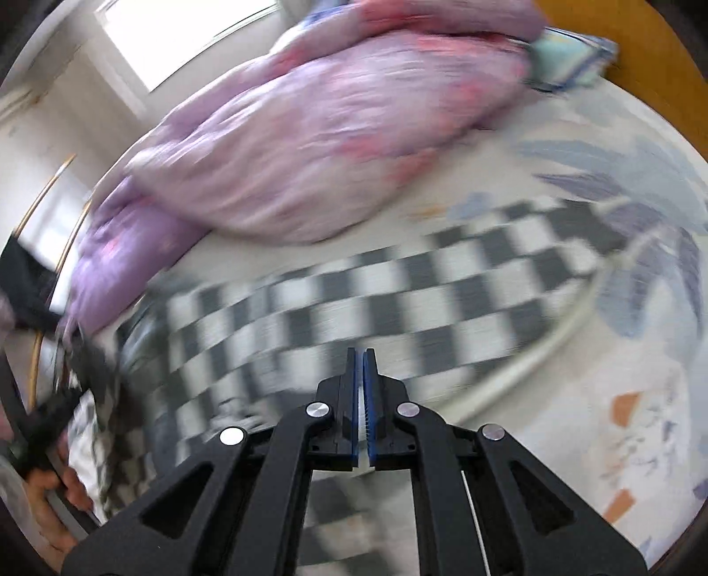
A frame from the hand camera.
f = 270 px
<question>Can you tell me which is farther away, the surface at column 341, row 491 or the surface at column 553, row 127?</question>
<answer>the surface at column 553, row 127</answer>
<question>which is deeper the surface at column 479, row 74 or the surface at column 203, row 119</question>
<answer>My answer is the surface at column 203, row 119.</answer>
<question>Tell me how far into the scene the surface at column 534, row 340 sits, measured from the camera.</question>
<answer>I'd say 8.5 inches.</answer>
